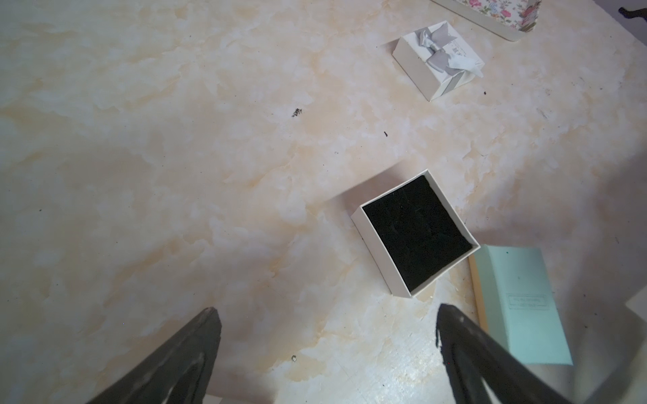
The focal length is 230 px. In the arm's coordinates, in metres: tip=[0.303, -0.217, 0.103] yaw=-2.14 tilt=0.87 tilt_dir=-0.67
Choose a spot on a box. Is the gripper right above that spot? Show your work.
Box: pixel (416, 236)
Spot straight below the gripper: (312, 307)
Offset right in the image ≈ 0.083 m
Offset up in the image ≈ 0.051 m
Image right, in the arm's axes = (cos(yaw), sin(yaw)) = (cos(-2.14), sin(-2.14)) = (-0.539, -0.842)
Image up, in the arm's axes = (-sin(yaw), cos(yaw)) = (0.842, -0.539)
Move = offset right × image right + offset up × image up = 0.083 × (-0.539, -0.842) + 0.051 × (0.842, -0.539) = (-0.002, -0.097) m
New position = tip + move = (0.303, -0.217) + (-0.002, -0.097) = (0.301, -0.314) m
Distance to move = √((-0.002)² + (-0.097)²) = 0.097 m
Lined up (within 0.02 m)? 0.097 ≥ 0.02, so no
